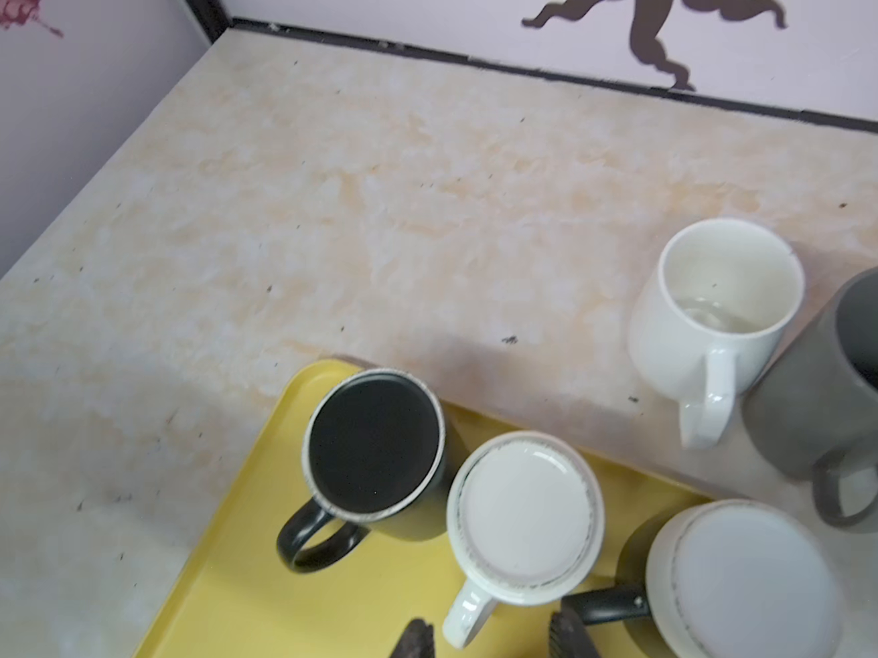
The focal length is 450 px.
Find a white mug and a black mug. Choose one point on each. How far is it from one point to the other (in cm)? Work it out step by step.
White mug: pixel (524, 506), depth ≈ 23.3 cm
Black mug: pixel (385, 453), depth ≈ 23.9 cm
Gap in the image plane ≈ 7.7 cm
Depth gap = 23.9 − 23.3 = 0.6 cm
Distance = √(gap in the image plane² + depth gap²) = √(7.7² + 0.6²) = 7.7 cm
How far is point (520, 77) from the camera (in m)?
0.49
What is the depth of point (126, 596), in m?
0.32
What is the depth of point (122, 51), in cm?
56.4
